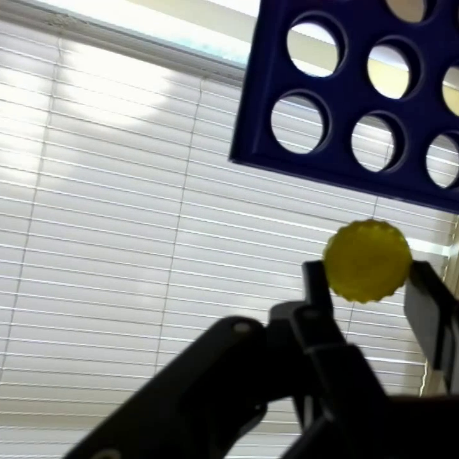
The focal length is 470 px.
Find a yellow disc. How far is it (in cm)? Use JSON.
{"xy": [368, 257], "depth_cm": 15.6}
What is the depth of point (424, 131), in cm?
21.1
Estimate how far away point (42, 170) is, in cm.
65.0
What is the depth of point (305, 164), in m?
0.199
